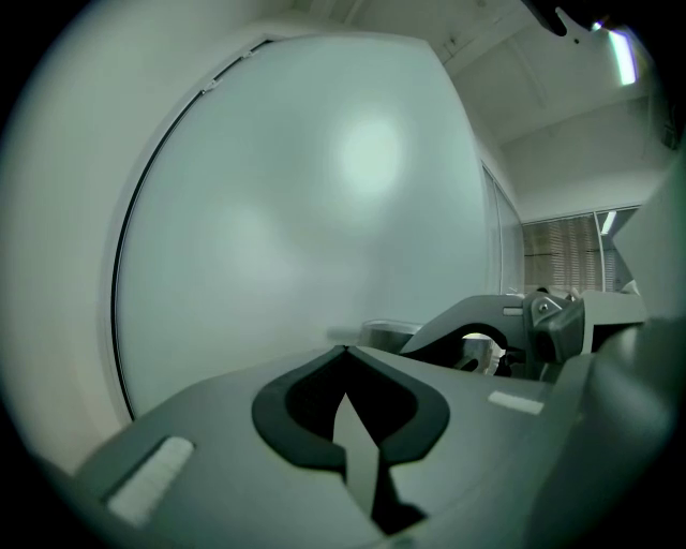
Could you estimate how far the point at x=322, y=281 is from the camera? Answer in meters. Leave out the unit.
0.21

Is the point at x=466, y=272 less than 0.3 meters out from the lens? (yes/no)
Yes

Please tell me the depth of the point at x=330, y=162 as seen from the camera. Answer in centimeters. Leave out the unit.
23

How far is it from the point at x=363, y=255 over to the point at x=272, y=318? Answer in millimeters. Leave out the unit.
151

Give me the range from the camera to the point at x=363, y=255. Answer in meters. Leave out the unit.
0.21

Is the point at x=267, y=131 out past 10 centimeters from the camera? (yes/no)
Yes

